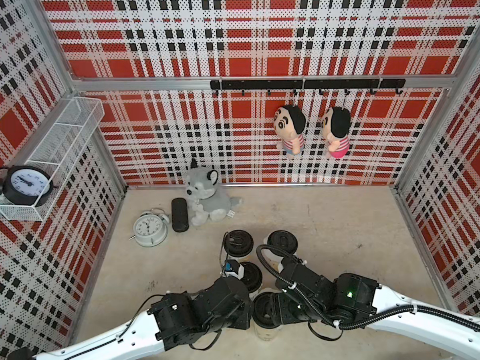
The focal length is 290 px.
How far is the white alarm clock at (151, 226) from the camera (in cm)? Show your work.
Opposite edges: (135, 221), (167, 232)
Physical size ≈ 12.5 cm
Size in the image = √((167 − 135)² + (232 − 221)²) = 34 px
Distance = focal length × physical size / size in the image = 290 × 12.5 / 34 = 106.6 cm
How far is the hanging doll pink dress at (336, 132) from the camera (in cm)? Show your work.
Opposite edges: (336, 106), (336, 157)
Physical size ≈ 16.7 cm
Size in the image = 157 − 106 = 51 px
Distance = focal length × physical size / size in the image = 290 × 16.7 / 51 = 95.0 cm
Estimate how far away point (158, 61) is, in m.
0.879
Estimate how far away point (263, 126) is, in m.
1.071
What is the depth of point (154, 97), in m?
0.971
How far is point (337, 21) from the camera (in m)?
0.798
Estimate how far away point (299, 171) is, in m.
1.271
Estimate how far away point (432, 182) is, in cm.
107.5
